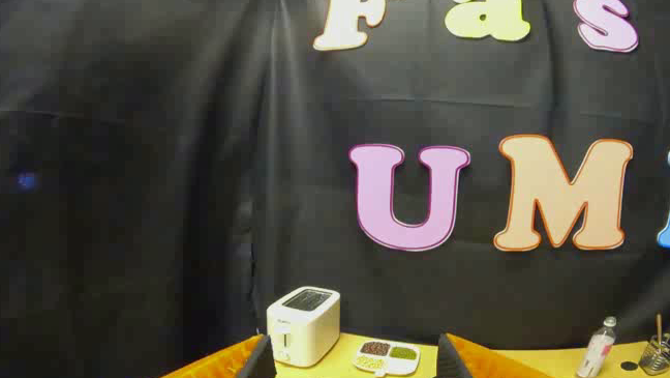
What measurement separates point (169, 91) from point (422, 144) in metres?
0.626

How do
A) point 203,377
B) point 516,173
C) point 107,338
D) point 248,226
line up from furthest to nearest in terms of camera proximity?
1. point 248,226
2. point 516,173
3. point 107,338
4. point 203,377

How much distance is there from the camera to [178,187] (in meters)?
0.696

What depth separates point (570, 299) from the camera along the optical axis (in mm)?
640

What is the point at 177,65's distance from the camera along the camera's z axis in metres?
0.669

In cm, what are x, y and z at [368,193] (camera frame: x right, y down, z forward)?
(8.8, 1.2, 86.7)

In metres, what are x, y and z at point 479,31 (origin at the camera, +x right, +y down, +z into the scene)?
(0.375, -0.478, 0.729)

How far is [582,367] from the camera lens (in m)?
0.496

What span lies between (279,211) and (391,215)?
1.063 ft

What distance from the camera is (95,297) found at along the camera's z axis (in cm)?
48.5

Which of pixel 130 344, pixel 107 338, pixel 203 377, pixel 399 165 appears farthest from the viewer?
pixel 399 165

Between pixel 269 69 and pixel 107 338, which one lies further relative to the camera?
pixel 269 69

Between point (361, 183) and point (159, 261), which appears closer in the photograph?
point (159, 261)

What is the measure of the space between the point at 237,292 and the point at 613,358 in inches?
43.70

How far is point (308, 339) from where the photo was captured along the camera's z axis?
2.136 feet

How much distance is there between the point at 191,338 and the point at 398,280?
1.887 feet

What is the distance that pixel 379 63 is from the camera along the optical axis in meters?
0.848

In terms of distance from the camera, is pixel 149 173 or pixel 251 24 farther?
pixel 251 24

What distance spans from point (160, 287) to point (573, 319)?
3.331 ft

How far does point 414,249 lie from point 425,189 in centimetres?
17.6

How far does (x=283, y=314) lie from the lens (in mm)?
658

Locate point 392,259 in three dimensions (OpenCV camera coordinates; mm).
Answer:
(149, 209, 839)

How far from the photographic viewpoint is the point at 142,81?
0.589 m
